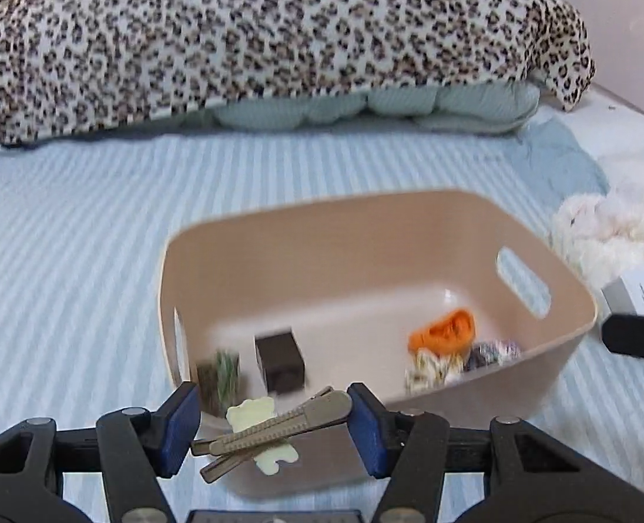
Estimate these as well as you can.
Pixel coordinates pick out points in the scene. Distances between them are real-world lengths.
Query: Please compute the straight-line distance between pixel <333, 94> and pixel <125, 426>.
Result: Around 74.4 centimeters.
Query: Where along the depth axis is pixel <113, 202>, counting from the camera?
Result: Around 57.3 centimeters.
Query: What's the spatial distance between the beige basket at <392, 232> and pixel <43, 379>? Answer 'can't see it' if you can't see it.
Result: Around 34.1 centimeters.
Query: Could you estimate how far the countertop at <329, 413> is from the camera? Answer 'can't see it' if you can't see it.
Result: can't see it
